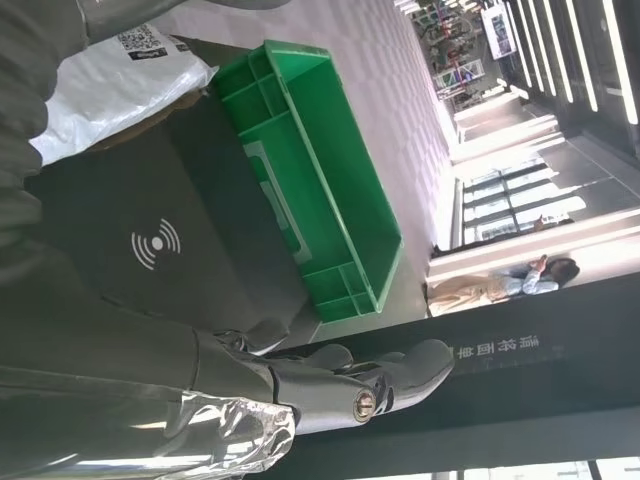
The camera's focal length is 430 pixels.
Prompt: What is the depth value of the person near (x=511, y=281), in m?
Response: 3.461 m, roughly.

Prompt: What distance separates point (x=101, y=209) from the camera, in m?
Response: The camera is 0.341 m from point (x=101, y=209).

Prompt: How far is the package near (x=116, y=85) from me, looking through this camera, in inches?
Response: About 11.6 in.

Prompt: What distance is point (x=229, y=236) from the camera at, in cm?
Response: Approximately 48.0 cm.

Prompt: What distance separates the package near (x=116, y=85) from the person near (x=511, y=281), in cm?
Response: Somewhere around 362.4 cm.

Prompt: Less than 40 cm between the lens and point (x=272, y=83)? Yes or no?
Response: No.

